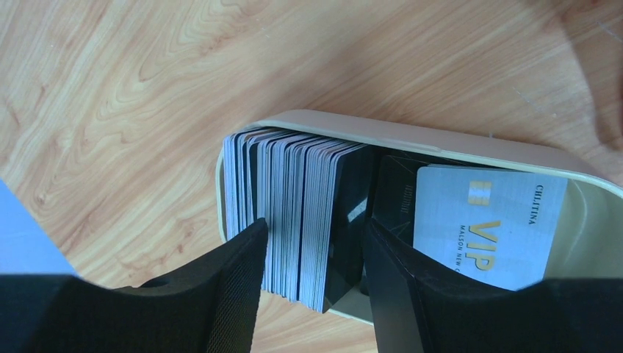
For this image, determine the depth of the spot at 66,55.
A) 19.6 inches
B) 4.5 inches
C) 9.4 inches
C
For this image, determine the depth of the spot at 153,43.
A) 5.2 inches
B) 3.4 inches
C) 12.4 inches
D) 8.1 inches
D
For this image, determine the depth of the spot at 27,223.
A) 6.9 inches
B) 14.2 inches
B
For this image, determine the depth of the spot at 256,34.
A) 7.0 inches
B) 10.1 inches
A
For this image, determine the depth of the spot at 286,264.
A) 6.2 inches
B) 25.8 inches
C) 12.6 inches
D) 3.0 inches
A
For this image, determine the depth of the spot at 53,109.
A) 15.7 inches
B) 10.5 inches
B
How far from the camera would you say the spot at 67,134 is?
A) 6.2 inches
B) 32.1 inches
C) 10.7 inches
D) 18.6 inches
C
